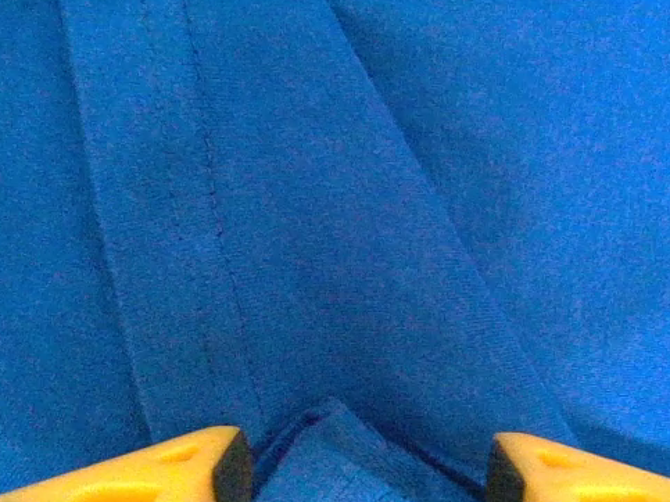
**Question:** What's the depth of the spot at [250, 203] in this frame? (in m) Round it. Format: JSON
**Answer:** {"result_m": 0.10}

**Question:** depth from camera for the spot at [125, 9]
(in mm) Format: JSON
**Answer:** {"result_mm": 96}

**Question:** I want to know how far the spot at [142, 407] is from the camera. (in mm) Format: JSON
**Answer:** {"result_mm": 100}

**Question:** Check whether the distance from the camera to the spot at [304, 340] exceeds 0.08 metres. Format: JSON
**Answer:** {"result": true}

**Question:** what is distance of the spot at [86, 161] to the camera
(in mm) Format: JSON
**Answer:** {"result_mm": 97}

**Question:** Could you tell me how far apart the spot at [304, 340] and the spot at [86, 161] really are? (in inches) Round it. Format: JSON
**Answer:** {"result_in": 2}

